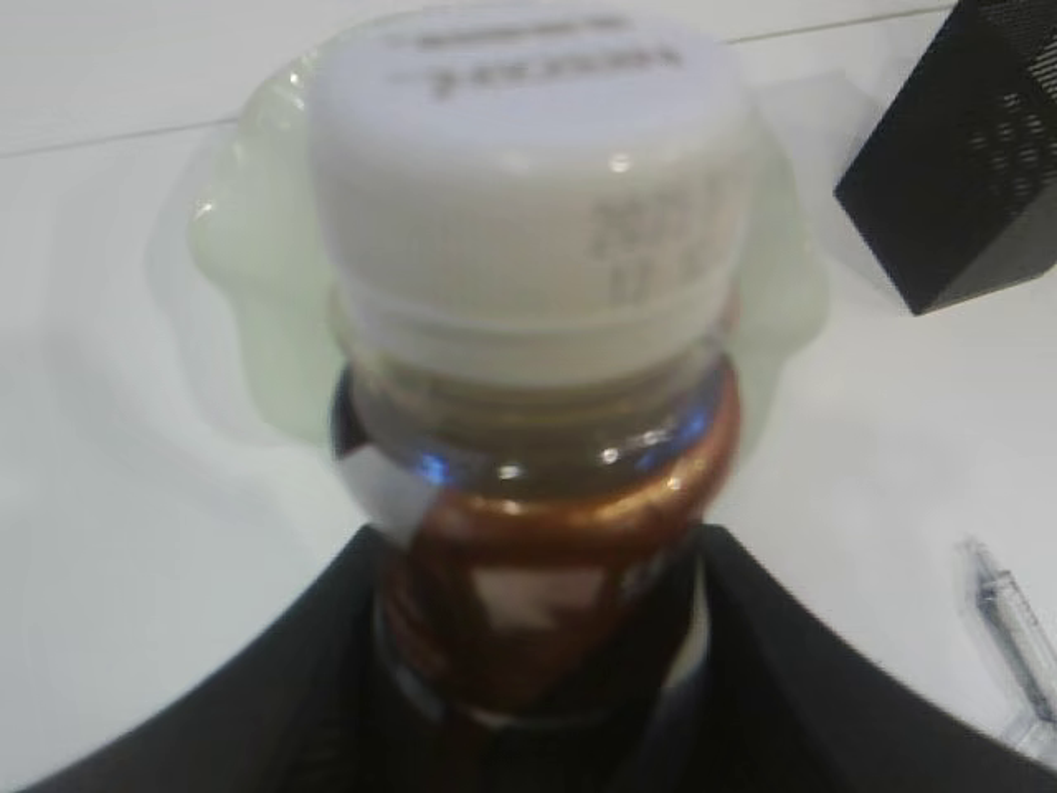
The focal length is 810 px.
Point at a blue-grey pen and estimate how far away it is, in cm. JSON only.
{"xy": [1003, 607], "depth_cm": 28.9}
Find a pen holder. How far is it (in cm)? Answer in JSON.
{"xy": [948, 190], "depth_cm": 31.5}
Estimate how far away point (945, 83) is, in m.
0.302
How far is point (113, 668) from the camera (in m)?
0.258
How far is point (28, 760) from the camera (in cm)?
24.4
